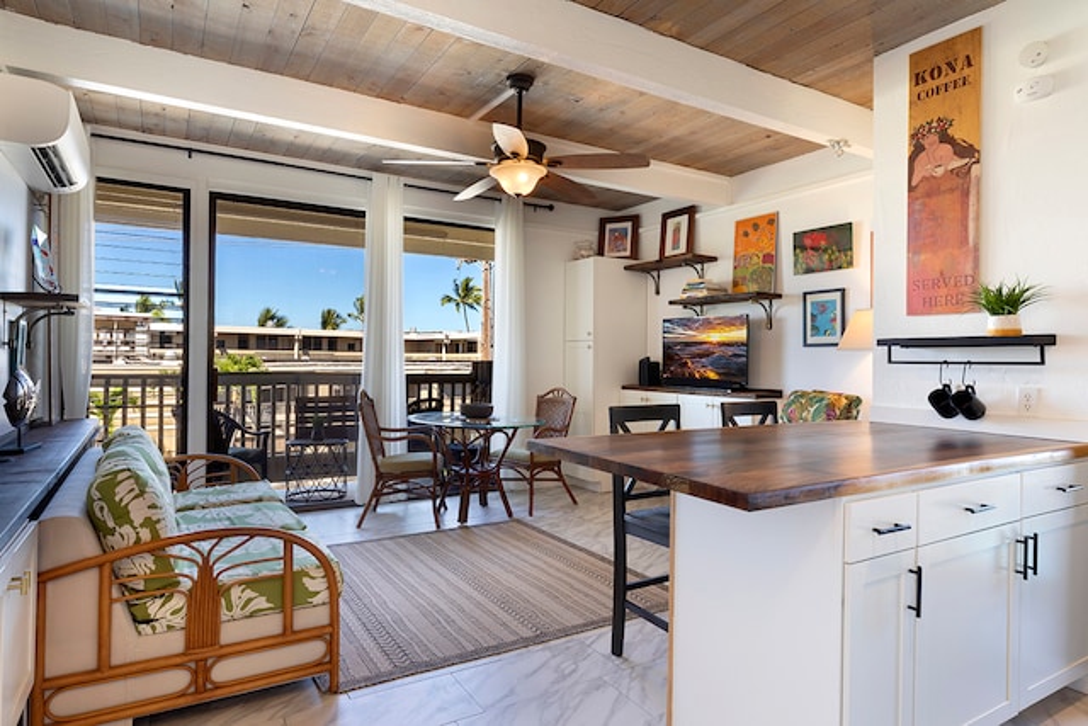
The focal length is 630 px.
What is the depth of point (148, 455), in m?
2.781
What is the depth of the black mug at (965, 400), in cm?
260.4
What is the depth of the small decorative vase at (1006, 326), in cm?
248.8
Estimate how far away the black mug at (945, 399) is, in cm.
268.8
